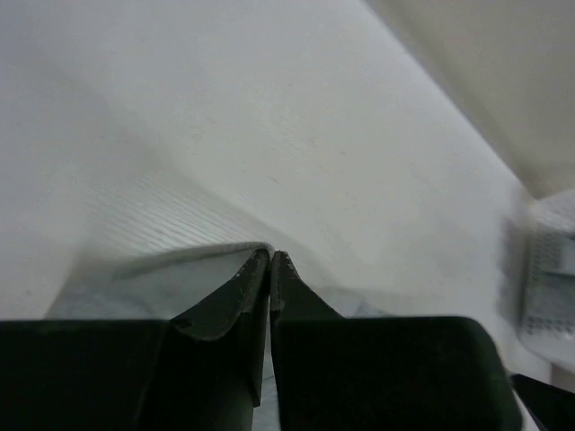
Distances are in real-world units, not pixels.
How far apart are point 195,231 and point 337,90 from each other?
22.7cm

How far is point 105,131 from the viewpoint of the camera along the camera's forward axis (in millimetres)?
248

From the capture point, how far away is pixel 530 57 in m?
0.459

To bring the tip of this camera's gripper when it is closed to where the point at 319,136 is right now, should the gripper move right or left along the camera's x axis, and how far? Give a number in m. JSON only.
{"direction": "right", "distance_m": 0.045}

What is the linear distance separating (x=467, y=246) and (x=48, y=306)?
522 millimetres

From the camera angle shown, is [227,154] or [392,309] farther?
[392,309]

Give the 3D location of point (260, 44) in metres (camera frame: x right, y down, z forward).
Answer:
(-0.020, -0.167, 0.331)

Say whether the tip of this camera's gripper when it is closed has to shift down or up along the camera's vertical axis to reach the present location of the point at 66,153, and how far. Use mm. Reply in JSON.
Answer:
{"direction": "up", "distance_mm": 61}

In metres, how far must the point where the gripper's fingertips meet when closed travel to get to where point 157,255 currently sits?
0.143

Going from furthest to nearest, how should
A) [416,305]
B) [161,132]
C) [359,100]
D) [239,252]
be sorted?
1. [416,305]
2. [359,100]
3. [239,252]
4. [161,132]

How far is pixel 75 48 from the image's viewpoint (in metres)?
0.241

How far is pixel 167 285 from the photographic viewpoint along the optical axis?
26.4 centimetres

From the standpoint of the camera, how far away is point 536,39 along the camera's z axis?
436mm

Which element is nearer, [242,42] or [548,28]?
[242,42]

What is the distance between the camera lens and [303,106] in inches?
14.00

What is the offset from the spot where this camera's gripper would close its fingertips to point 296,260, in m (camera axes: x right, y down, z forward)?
(0.020, 0.022, 0.186)

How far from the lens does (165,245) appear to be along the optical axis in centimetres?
26.6

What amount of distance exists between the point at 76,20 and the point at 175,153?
0.112 metres

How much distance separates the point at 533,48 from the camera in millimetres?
447

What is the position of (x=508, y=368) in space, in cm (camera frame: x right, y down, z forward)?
(37.1, 24.1, 56.3)

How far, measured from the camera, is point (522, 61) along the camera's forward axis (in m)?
0.468

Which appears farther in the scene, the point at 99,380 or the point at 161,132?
the point at 161,132

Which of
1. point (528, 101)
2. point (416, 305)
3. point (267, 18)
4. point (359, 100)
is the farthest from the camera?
point (528, 101)

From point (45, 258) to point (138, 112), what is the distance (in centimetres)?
12.1

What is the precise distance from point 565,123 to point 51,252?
687 millimetres

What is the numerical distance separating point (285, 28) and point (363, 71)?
11.4 centimetres

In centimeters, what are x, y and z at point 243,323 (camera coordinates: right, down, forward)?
(-0.8, 2.2, 7.4)
